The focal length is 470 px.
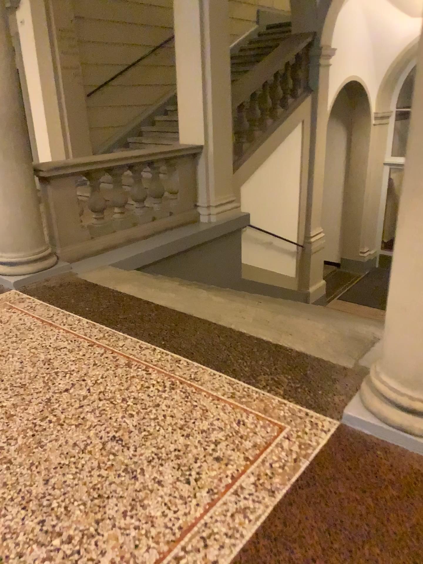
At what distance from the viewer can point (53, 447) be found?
6.64ft

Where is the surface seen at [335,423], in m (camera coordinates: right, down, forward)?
(0.56, 0.67, 2.11)

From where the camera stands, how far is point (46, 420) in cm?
219

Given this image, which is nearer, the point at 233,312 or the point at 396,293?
the point at 396,293

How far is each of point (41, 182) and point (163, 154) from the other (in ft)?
4.41

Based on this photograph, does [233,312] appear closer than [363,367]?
No

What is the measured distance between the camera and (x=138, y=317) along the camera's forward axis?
320 centimetres

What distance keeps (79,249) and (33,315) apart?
3.92 ft

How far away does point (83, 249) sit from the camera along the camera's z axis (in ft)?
14.4

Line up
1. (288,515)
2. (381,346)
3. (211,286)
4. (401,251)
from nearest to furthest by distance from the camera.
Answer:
(288,515), (401,251), (381,346), (211,286)

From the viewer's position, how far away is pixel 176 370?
8.40 feet

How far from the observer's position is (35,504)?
1.74m

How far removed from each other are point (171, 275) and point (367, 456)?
2.90 meters

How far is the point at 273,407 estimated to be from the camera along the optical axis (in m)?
2.22

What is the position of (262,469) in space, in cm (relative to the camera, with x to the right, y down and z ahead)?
(21, 77, 186)

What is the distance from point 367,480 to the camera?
5.90ft

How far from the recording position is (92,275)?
156 inches

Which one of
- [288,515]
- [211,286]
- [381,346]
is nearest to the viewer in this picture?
[288,515]

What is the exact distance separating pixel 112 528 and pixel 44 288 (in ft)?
8.00

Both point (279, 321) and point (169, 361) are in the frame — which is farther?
point (279, 321)

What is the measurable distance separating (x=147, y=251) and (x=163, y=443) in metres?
2.88

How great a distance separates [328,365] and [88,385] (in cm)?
130

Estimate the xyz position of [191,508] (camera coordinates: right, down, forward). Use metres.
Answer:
(-0.07, 0.85, 1.70)
